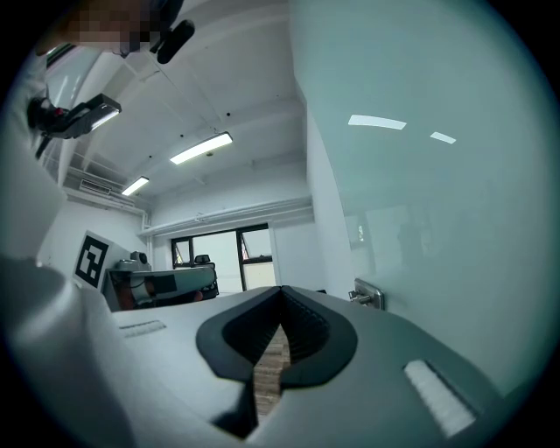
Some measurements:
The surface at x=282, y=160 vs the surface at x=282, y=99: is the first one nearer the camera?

No

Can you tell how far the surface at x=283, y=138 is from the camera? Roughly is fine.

8 ft

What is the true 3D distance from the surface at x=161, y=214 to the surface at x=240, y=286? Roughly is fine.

10 ft

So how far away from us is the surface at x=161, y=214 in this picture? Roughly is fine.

10 ft

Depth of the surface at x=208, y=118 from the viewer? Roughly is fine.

5 ft

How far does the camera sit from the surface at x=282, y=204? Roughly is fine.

8 ft

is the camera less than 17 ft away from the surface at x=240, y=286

Yes

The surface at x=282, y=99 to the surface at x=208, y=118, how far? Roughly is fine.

4 ft

